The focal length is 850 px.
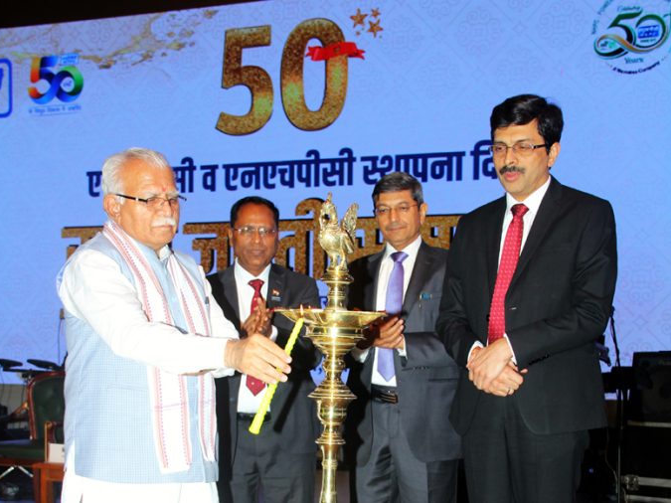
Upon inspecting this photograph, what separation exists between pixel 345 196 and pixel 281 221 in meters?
0.55

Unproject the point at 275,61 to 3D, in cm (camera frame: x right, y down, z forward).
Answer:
(-45, -144, 638)

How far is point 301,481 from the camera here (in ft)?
10.7

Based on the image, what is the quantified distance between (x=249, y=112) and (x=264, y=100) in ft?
0.50

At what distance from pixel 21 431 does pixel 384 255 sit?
411 centimetres

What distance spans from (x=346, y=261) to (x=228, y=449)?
5.37 feet

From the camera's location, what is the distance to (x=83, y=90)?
6.86m

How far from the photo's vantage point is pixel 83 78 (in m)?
6.87

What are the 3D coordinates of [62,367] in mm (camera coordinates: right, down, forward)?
(-2000, 847, 6188)

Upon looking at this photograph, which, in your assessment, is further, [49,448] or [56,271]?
[56,271]

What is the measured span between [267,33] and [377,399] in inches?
153

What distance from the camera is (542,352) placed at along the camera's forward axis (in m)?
2.39

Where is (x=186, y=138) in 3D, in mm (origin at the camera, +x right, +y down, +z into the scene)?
(-1157, -875, 6564)

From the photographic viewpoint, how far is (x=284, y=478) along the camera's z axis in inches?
128

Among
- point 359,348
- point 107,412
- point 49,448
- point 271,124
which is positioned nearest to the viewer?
point 107,412

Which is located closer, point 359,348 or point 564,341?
point 564,341

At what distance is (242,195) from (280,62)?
104 centimetres

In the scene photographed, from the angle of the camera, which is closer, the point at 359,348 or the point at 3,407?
the point at 359,348

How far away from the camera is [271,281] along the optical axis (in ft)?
11.7

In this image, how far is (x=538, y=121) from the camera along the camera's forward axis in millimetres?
2599

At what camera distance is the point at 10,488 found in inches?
218

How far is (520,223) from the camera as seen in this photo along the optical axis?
2.60m

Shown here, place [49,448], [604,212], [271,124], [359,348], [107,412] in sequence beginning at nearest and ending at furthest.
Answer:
[107,412], [604,212], [359,348], [49,448], [271,124]
